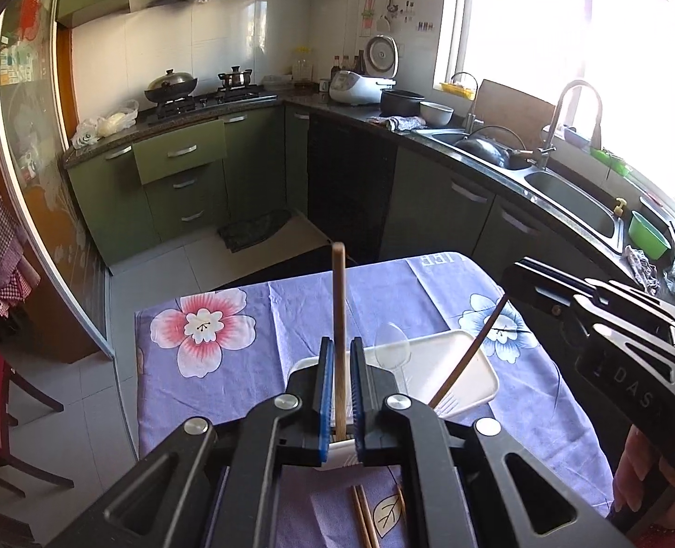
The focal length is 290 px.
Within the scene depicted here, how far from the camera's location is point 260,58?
160.5 centimetres

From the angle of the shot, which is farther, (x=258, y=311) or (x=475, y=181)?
(x=475, y=181)

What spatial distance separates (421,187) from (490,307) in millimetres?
602

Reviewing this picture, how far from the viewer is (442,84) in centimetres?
119.7

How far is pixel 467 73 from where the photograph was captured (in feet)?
3.318

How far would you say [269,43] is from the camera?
61.35 inches

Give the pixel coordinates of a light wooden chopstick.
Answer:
[339, 307]

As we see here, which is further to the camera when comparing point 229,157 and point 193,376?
point 229,157

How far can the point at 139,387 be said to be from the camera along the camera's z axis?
303 millimetres

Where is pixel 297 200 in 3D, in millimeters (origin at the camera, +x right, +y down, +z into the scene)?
(-255, -468, 1783)

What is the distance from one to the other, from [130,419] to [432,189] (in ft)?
4.804

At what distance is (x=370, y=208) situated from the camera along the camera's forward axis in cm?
121.7

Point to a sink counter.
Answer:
(572, 200)

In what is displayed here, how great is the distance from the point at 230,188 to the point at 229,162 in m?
0.172

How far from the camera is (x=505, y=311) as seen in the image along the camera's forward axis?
43.2 centimetres

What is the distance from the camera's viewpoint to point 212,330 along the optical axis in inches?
15.08

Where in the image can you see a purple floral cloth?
(231, 368)

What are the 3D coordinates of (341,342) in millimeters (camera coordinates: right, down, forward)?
(1, 28, 116)

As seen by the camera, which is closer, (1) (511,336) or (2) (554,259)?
(1) (511,336)

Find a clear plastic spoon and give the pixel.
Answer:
(392, 349)

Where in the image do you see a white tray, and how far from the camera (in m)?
[433, 364], 0.197 m

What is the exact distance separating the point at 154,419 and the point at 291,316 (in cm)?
24.6
